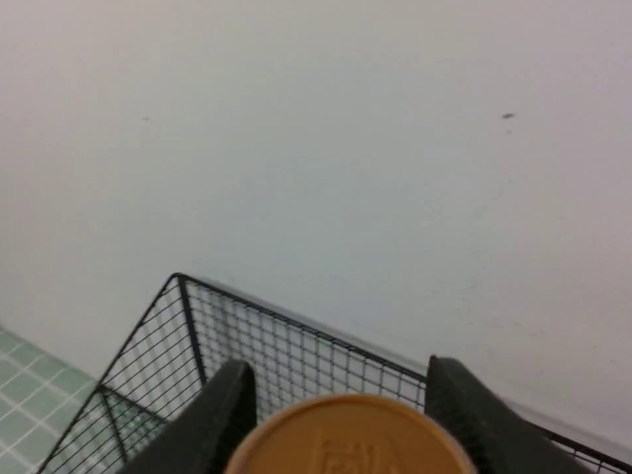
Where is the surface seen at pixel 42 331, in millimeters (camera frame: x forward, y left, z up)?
(758, 345, -119)

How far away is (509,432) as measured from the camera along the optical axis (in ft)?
0.276

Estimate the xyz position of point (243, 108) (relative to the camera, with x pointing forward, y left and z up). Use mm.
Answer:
(391, 47, 83)

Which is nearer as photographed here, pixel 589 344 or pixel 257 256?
pixel 589 344

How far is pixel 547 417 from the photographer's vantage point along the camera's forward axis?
362mm

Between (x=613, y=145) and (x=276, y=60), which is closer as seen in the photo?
(x=613, y=145)

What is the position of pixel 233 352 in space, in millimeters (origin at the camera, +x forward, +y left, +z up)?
(541, 75, -105)

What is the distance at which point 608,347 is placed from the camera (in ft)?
1.027

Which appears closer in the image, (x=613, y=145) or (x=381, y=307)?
(x=613, y=145)

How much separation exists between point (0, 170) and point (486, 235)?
51.1 cm

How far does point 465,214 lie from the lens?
0.328m

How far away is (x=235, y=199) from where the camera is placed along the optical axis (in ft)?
1.444

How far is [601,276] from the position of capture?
298mm

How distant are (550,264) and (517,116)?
80 millimetres

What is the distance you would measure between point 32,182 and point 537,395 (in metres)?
0.496

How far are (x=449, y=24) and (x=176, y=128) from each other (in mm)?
227

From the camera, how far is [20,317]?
77.5 cm

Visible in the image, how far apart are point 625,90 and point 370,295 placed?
0.202 meters

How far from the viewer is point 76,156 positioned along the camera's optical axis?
0.532 meters

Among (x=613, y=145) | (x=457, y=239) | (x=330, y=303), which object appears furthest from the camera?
(x=330, y=303)

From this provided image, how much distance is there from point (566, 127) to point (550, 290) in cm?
8.9

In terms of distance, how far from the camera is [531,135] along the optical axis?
28.9 centimetres

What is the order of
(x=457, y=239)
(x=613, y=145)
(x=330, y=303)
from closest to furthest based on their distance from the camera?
(x=613, y=145)
(x=457, y=239)
(x=330, y=303)
